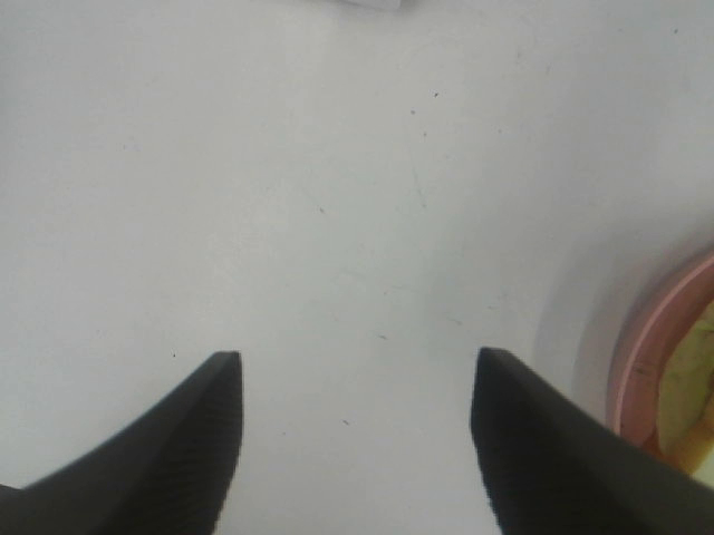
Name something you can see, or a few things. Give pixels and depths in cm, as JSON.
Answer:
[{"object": "sandwich", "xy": [683, 395], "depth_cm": 29.9}, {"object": "pink plate", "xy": [642, 363], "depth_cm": 31.6}]

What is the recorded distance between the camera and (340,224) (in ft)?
1.075

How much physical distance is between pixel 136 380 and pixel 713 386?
31.6 centimetres

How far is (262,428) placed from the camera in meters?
0.330

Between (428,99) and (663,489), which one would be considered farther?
(428,99)

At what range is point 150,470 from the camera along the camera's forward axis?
73 mm

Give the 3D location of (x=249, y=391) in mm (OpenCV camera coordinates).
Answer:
(-64, 85, 330)

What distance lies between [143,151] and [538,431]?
0.299 meters

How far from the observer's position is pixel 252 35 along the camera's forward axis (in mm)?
327

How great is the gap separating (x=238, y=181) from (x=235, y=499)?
0.616 feet

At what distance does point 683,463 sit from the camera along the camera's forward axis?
283 mm

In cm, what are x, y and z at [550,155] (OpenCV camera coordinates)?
(11.2, -5.3, 32.5)

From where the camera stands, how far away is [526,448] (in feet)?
0.306

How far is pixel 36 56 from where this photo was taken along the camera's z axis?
1.087 ft

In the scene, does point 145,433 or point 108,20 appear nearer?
point 145,433

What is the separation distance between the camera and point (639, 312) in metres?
0.325

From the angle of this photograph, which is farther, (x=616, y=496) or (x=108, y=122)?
(x=108, y=122)

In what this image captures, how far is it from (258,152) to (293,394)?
0.144m
